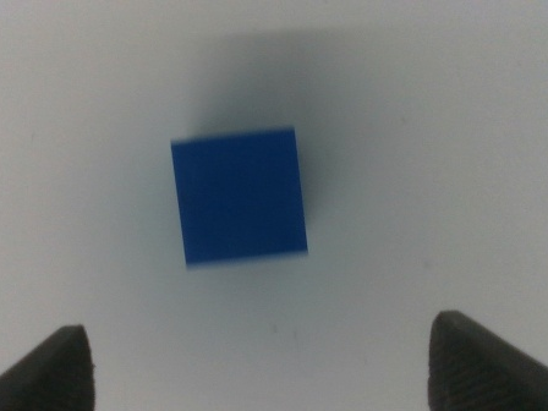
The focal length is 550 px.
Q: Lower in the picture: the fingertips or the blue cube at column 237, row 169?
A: the fingertips
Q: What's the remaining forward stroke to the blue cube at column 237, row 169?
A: 10.8 cm
